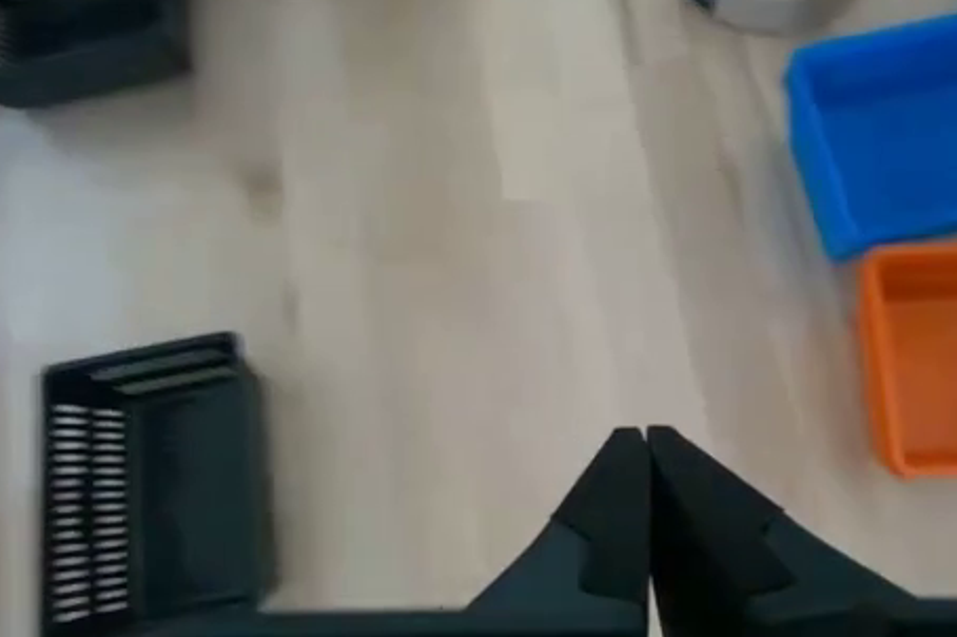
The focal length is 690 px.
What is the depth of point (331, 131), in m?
0.458
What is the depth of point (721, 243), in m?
0.423
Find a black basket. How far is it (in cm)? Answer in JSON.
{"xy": [159, 536], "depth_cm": 40.5}
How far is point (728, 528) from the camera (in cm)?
7.1
